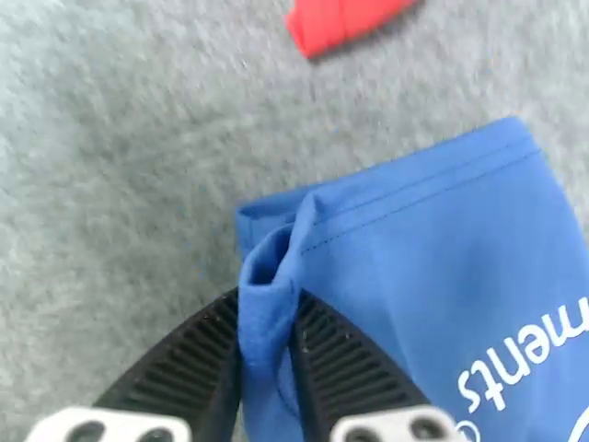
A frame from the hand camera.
Query: how far between the spot at pixel (467, 113) and the spot at pixel (227, 373)
Measure in centimeters.
Result: Around 14.6 cm.
Query: Tell me how far into the scene the spot at pixel (178, 245) sits, measured from the camera. Measure in centimeters.
Result: 16.6 cm.
Query: is the spot at pixel (467, 113) nearer to camera compared to the spot at pixel (310, 387)
Result: Nope
Query: checking depth order, the spot at pixel (7, 110) or the spot at pixel (227, 373) nearer the camera?
Result: The spot at pixel (227, 373) sits closer.
Query: Measure the spot at pixel (310, 387) to the spot at pixel (27, 317), straight line. Measure in centimeters.
Result: Just about 12.7 cm.
Query: Work out whether the spot at pixel (27, 317) or the spot at pixel (171, 371) is the more distant one.
Result: Looks like the spot at pixel (27, 317).
Query: Q: distance between the spot at pixel (171, 371) and the spot at pixel (178, 245) in centimeters?
Result: Just about 8.2 cm.
